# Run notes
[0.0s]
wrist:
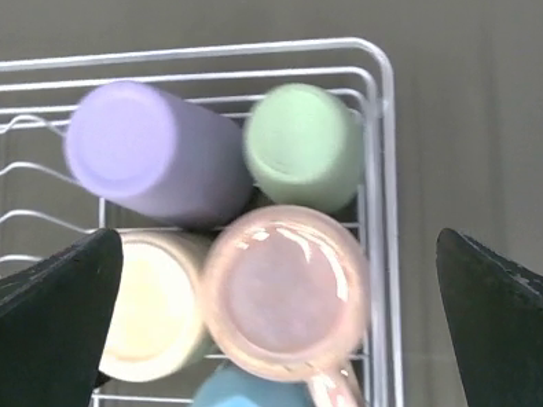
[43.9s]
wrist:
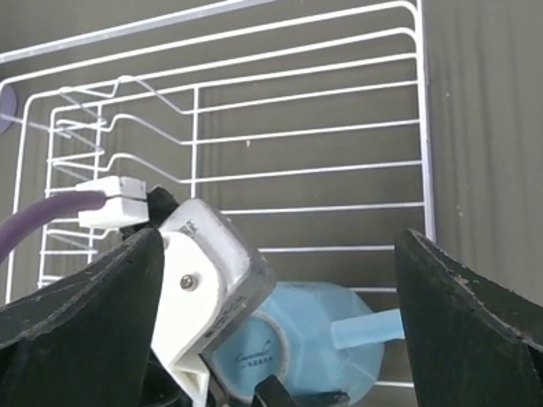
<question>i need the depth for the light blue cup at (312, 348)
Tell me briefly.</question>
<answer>About 282 mm from the camera.</answer>
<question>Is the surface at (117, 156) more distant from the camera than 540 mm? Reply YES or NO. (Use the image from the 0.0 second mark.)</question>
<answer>NO</answer>
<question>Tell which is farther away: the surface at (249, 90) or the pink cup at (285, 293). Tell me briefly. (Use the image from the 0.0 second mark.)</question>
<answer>The surface at (249, 90), by depth.</answer>
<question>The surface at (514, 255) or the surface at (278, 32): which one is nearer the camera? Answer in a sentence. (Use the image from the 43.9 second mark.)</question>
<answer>That's the surface at (514, 255).</answer>
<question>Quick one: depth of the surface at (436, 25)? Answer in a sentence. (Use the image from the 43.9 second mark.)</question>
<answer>The surface at (436, 25) sits about 397 mm away.</answer>
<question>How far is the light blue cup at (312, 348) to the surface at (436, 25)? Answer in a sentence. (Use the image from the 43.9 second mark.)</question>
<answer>It comes to 261 mm.</answer>
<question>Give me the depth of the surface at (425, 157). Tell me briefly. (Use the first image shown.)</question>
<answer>Estimated at 384 mm.</answer>
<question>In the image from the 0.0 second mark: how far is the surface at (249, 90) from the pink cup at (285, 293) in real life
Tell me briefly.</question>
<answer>Around 200 mm.</answer>
